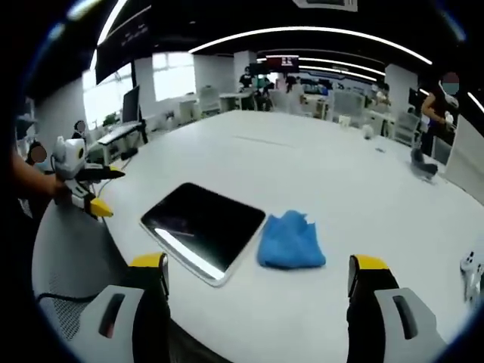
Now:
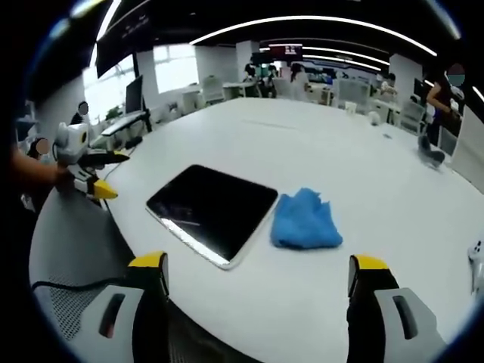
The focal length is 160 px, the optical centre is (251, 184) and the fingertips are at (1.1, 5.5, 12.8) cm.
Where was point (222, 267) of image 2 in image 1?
[212, 284]
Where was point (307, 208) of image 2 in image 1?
[293, 230]
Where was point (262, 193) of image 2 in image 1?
[251, 213]
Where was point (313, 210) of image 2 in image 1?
[299, 232]
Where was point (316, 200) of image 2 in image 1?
[302, 221]
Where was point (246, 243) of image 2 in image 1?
[235, 262]
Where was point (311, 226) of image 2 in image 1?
[296, 247]
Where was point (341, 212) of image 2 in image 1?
[329, 228]
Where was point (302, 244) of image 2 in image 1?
[288, 265]
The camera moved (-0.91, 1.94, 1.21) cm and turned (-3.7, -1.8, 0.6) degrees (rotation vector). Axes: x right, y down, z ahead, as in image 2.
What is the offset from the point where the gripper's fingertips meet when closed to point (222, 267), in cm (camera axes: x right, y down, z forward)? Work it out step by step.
Same point in image 1: (212, 284)
Lens distortion: too large to triangulate
Depth by eye: about 17.8 cm
Right of the camera: about -3.6 cm
Down from the camera: about 10.3 cm
From the fingertips = (right, down, depth) - fingertips = (-3.6, 10.3, 17.8) - (1.1, 5.5, 12.8) = (-4.7, 4.8, 5.0) cm
Would closing now pinch that exact spot? no
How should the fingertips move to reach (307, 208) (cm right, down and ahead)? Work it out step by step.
Same point in image 1: (293, 230)
Lens distortion: too large to triangulate
Depth by eye: about 21.6 cm
Right of the camera: about 7.9 cm
Down from the camera: about 3.4 cm
From the fingertips = (right, down, depth) - fingertips = (7.9, 3.4, 21.6) - (1.1, 5.5, 12.8) = (6.8, -2.1, 8.8) cm
Would closing now pinch that exact spot? no
